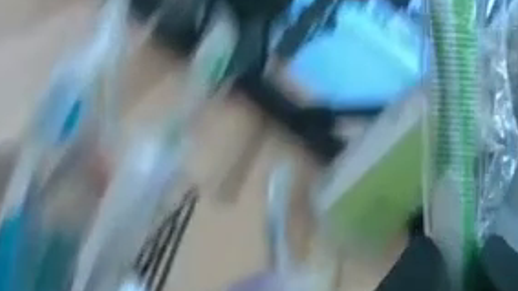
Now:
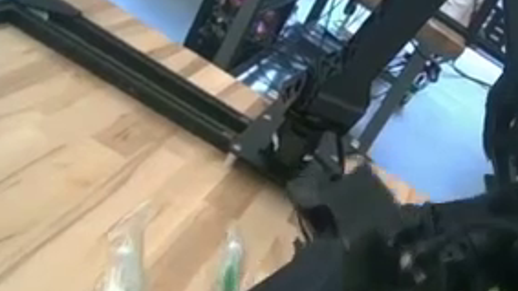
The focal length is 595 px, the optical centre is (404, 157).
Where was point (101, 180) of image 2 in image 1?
[10, 11]
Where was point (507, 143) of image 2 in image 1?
moved
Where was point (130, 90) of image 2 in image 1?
out of view
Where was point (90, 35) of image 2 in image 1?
out of view
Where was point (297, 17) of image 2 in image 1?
out of view
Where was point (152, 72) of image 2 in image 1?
out of view
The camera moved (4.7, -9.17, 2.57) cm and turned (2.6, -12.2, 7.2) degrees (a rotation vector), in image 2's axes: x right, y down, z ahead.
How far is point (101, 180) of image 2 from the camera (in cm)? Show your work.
Match in image 1: (10, 11)
Lens distortion: too large to triangulate
Depth ≈ 58.0 cm
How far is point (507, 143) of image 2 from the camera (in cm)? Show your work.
Match in image 1: it moved, so can't triangulate
Depth ≈ 34.9 cm
